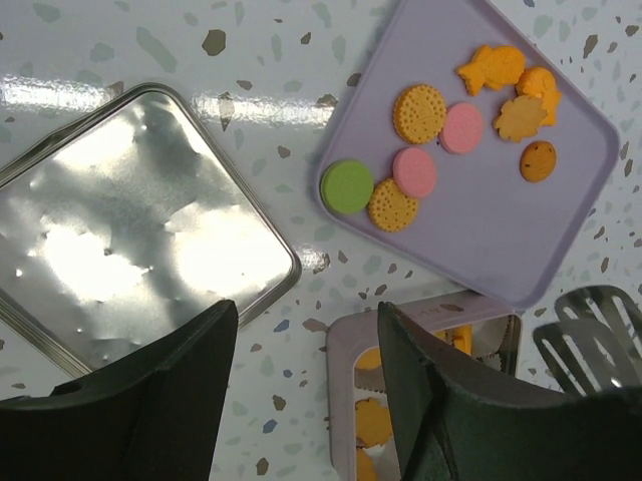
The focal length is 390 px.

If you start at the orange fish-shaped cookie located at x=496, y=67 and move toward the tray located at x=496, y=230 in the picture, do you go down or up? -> Down
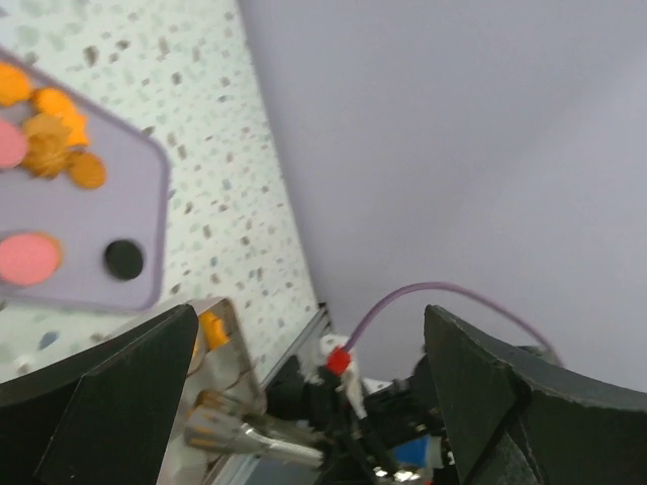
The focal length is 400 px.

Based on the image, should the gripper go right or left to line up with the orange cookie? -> Left
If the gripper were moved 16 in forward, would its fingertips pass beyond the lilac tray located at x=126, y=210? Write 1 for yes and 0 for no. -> 1
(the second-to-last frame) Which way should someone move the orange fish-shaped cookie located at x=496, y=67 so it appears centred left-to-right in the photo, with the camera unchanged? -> Left
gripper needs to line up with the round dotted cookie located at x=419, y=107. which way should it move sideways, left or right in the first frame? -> Right
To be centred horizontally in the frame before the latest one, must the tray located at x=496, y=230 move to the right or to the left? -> Left
